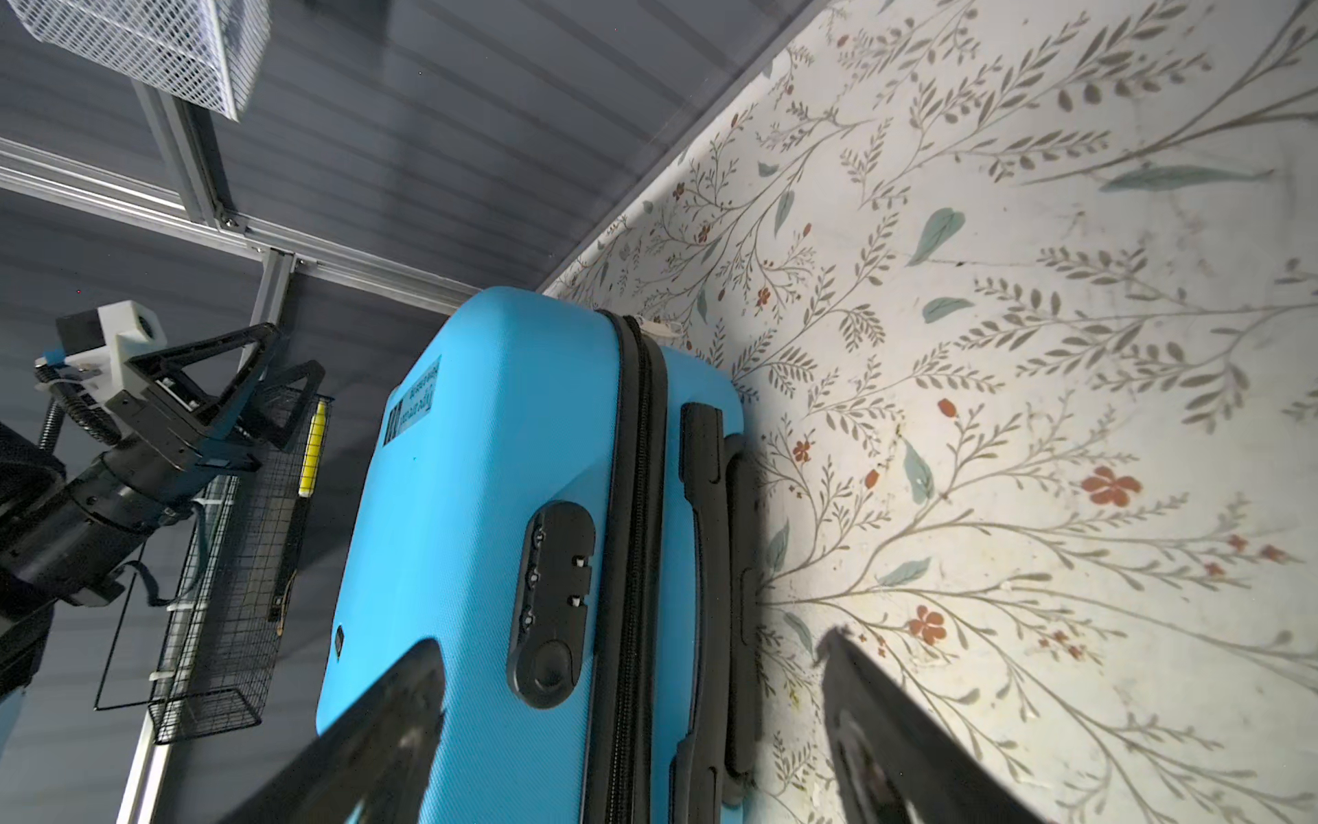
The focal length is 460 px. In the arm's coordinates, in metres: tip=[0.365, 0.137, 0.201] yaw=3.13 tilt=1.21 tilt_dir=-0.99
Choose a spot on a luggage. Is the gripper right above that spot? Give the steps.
Luggage: pixel (556, 519)
Going straight down, the gripper lands at: (1002, 643)
Offset right in the image ≈ -0.100 m
Offset up in the image ≈ 0.047 m
Image right, in the arm's axes = (cos(yaw), sin(yaw)) = (cos(3.13), sin(3.13)) = (-1.000, 0.012)
Image up, in the arm's axes = (-sin(yaw), cos(yaw)) = (-0.012, -1.000)
Move = offset right · image right + offset up · image up = -0.100 · (-1.000, 0.012) + 0.047 · (-0.012, -1.000) = (0.099, -0.048) m
New position = tip + move = (0.365, 0.137) + (0.099, -0.048) = (0.464, 0.089) m
Length of the move = √(0.099² + (-0.048)²) = 0.110 m
Lined up (within 0.02 m)? 0.110 ≥ 0.02, so no
